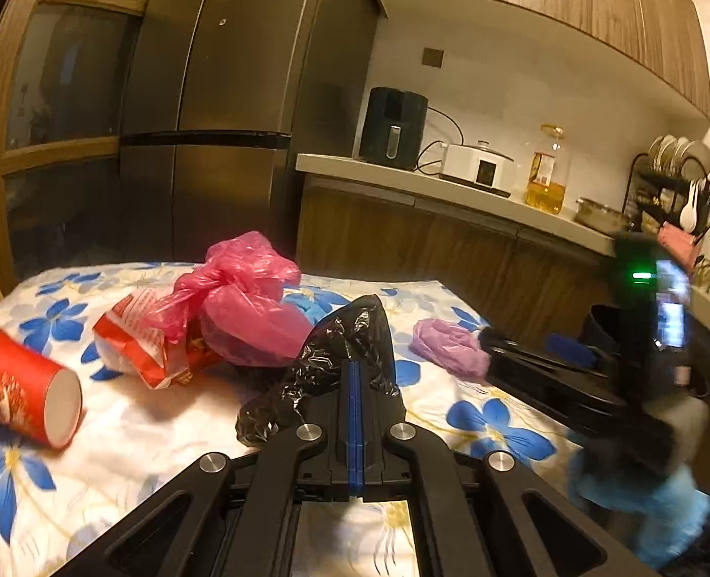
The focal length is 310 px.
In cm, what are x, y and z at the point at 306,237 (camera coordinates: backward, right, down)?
(-91.9, -14.4, -15.3)

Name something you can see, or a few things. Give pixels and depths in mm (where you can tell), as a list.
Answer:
- red-and-white wrapper [139,340]: 160 mm
- crumpled black plastic bag [329,363]: 150 mm
- knotted pink plastic bag [250,292]
- toppled red paper cup [17,386]

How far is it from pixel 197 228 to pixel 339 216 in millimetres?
426

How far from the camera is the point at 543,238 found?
0.742 m

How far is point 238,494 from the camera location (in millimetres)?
64

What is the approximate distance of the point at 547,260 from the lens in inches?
29.86

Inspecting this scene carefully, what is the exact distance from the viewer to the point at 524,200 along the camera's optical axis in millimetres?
1077

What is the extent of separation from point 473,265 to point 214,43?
98.0 cm

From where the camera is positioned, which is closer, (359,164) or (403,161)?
(359,164)

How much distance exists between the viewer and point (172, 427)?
16.6cm

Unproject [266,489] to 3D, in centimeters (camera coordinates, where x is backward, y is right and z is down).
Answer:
(-6.0, -2.1, 4.7)

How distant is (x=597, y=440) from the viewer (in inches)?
4.06

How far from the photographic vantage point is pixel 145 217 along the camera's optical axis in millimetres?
882

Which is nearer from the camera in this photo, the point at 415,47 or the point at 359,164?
the point at 359,164

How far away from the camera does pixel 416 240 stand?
2.753ft

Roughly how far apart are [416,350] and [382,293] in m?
0.189

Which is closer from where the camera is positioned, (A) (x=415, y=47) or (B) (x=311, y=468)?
(B) (x=311, y=468)
